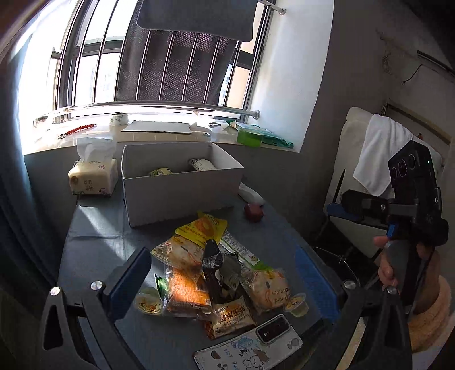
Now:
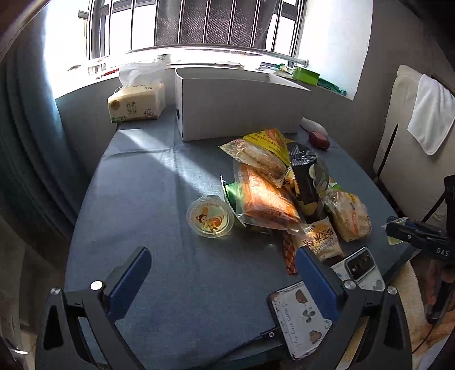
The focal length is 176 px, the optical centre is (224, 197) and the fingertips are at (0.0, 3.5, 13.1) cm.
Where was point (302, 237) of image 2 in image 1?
[216, 315]
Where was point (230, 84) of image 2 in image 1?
[164, 181]
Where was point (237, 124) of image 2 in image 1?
[175, 209]
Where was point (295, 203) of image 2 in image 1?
[210, 292]
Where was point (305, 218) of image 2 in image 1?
[222, 300]
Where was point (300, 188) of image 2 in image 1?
[211, 282]
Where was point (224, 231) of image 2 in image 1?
[158, 312]
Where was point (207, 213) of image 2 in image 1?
[145, 302]
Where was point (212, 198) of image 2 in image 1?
[149, 289]
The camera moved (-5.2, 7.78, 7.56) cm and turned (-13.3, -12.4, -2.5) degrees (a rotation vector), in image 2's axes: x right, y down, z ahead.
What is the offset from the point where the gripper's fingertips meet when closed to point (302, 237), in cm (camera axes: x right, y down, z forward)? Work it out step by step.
Same point in image 1: (216, 315)
Lens distortion: too large to triangulate
Depth by eye: about 17.4 cm
Right of the camera: about 8.5 cm
Down from the camera: about 4.3 cm
Offset = (right, down, depth) - fingertips = (8.5, 4.3, 17.4) - (0.0, 3.5, 13.1) = (8.5, 0.8, 4.3) cm
If I closed now, would that point be between the fingertips? no
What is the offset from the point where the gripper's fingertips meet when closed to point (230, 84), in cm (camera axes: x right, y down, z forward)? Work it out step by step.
Same point in image 1: (164, 181)
Lens distortion: too large to triangulate
Depth by eye: about 25.4 cm
Right of the camera: about 1.0 cm
Down from the camera: about -19.1 cm
Offset = (right, down, depth) - fingertips = (1.0, -19.1, 25.4) - (0.0, 3.5, 13.1) = (1.0, -22.6, 12.3) cm
If I closed now, would that point be between the fingertips? no
